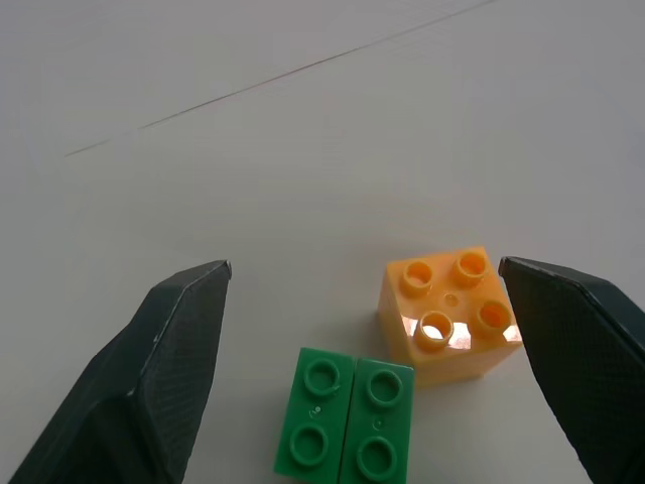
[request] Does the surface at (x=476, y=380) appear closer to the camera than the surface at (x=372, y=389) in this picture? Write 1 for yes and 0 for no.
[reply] 0
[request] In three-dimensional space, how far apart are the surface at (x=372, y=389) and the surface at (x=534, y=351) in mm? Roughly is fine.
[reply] 40 millimeters
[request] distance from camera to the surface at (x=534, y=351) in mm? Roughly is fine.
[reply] 87 millimeters
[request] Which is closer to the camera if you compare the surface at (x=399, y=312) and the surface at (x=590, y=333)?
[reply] The surface at (x=590, y=333)
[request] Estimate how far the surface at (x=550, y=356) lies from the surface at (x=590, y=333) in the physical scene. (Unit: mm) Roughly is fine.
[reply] 14 millimeters
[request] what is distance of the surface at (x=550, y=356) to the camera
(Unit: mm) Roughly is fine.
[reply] 80 millimeters
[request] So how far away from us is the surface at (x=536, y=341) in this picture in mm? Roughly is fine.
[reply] 86 millimeters
